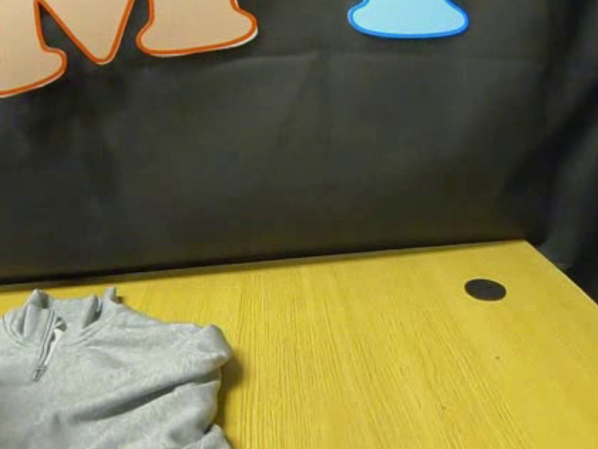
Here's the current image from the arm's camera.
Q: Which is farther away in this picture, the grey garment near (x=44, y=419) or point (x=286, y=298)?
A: point (x=286, y=298)
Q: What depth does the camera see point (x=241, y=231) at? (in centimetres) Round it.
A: 65
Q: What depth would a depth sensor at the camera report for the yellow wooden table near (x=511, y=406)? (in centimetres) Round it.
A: 36
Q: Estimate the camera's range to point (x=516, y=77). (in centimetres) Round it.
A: 60
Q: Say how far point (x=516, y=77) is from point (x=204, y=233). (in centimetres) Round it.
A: 53
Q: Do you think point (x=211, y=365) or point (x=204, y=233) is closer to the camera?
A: point (x=211, y=365)
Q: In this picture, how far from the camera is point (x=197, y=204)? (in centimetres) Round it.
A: 63
